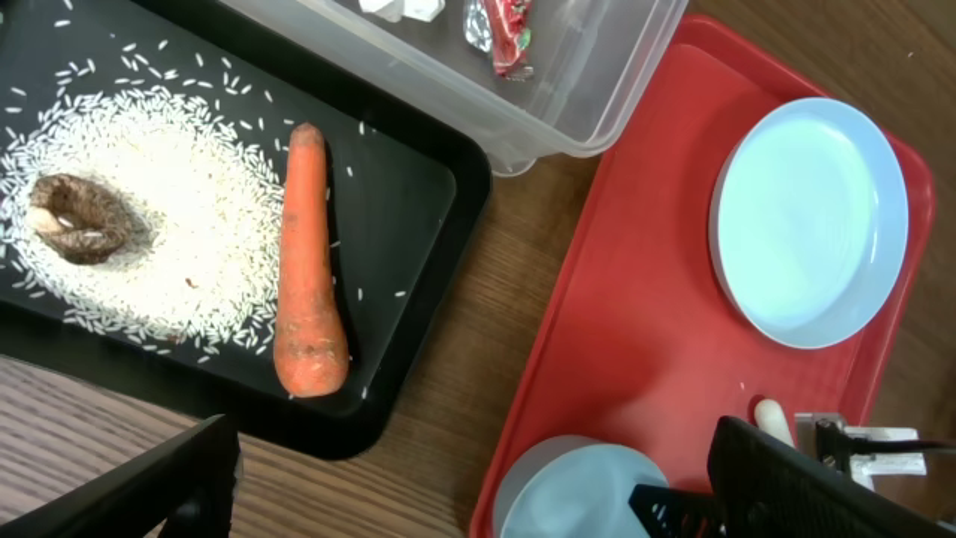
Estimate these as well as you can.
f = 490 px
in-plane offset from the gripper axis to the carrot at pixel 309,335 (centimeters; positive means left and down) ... [8.6, 6.6]
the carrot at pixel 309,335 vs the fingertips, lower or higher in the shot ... higher
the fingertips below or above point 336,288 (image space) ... below
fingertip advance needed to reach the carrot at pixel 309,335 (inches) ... 5.4
